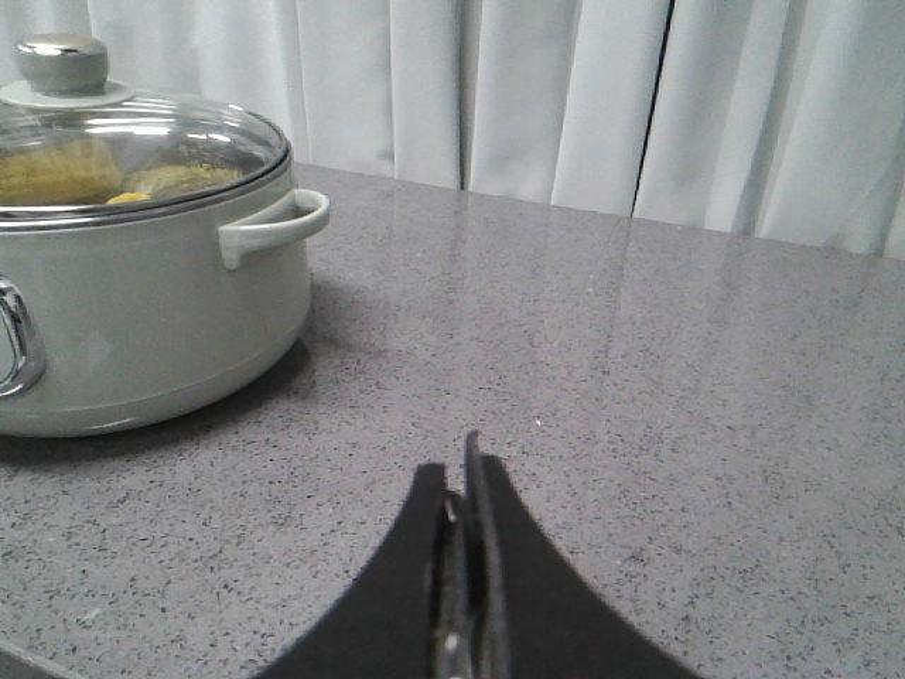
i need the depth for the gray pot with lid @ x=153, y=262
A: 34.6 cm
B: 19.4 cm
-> A
